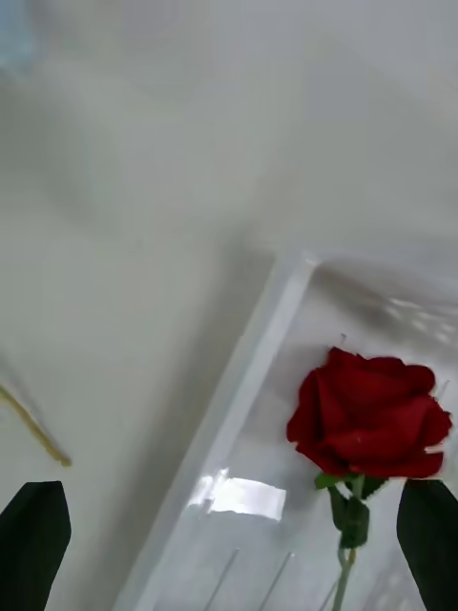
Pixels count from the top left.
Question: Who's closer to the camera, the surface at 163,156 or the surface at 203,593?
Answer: The surface at 163,156.

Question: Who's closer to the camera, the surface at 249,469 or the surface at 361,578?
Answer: The surface at 249,469.

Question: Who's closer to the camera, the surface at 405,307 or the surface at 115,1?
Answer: The surface at 115,1.

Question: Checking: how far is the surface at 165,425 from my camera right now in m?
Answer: About 0.241 metres.

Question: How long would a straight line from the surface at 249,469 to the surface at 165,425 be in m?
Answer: About 0.071 metres.

